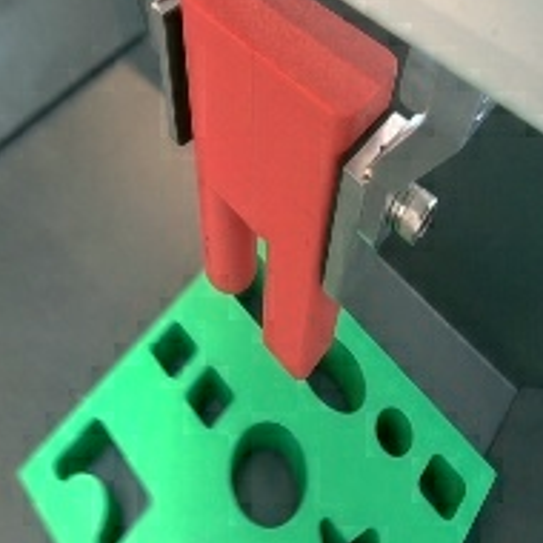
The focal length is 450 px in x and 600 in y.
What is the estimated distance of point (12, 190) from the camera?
1.425ft

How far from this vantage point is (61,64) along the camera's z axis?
1.581 feet

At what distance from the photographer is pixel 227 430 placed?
1.007 ft

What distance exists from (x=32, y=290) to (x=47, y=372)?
2.59 inches

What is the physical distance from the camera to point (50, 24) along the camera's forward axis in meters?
0.474

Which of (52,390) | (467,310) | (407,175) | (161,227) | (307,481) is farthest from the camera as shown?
(161,227)

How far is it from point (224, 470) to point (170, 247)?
18.3 centimetres

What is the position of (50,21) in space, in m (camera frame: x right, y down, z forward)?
(-0.244, -0.207, 0.474)

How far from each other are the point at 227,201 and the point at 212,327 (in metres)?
0.196

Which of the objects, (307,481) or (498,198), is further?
(498,198)

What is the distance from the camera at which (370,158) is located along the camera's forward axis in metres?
0.107

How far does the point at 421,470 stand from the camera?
0.307m

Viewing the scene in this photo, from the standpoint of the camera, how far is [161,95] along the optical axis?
0.499 metres

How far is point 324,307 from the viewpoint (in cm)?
15.4

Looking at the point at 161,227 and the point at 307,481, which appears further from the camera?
the point at 161,227

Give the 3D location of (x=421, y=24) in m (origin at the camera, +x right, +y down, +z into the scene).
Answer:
(0.025, -0.031, 0.075)

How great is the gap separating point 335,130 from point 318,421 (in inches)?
9.30

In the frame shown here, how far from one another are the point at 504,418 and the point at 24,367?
1.323 ft

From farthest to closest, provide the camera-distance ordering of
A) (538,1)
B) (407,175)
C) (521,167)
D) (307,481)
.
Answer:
(521,167) > (307,481) > (407,175) > (538,1)

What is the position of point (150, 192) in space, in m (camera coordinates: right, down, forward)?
(-0.123, -0.060, 0.445)

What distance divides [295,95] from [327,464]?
23.8 centimetres

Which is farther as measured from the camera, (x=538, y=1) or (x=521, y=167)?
(x=521, y=167)

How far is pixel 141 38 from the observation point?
53.4 centimetres
